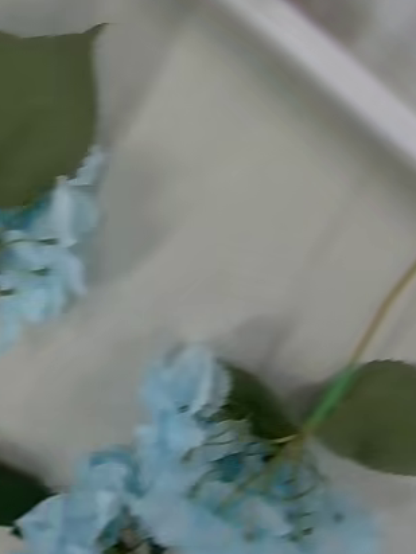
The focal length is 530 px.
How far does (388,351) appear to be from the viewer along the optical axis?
1.007 ft

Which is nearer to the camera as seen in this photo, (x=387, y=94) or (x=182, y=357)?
(x=387, y=94)

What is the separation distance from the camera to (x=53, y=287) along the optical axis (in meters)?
0.32

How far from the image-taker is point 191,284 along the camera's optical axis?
1.029 feet

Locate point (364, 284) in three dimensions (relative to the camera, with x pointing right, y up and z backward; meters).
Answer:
(0.085, -0.004, -0.292)

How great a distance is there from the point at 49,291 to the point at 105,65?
0.444 feet

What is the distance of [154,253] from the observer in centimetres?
30.9

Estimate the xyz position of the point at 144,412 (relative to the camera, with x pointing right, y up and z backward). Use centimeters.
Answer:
(-4.5, -9.6, -36.7)

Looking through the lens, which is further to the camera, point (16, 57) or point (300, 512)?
point (300, 512)

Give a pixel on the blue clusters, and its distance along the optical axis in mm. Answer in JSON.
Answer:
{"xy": [210, 488], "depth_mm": 303}

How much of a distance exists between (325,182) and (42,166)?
0.452 feet

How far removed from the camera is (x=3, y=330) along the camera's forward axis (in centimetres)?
35.8

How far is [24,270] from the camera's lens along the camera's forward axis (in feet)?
1.03

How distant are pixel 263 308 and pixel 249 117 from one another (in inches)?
4.23

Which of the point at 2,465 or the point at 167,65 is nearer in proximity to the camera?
the point at 167,65

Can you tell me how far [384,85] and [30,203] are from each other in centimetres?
18.3

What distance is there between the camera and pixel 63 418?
15.31 inches

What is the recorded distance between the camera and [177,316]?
0.33 m
